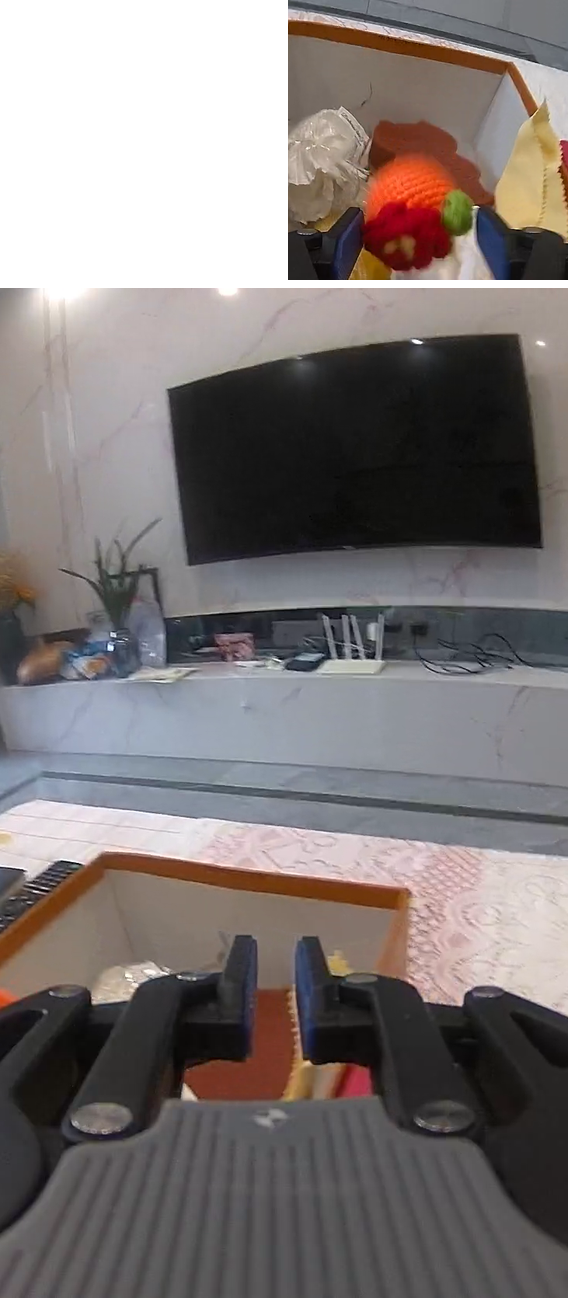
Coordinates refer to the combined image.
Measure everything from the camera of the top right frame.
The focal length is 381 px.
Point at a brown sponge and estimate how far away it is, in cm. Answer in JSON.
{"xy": [414, 135], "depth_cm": 32.0}
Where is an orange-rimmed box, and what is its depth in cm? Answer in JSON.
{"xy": [399, 44], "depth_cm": 29.8}
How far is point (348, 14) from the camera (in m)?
1.414
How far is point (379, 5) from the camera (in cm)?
154.3
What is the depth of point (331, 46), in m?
0.290
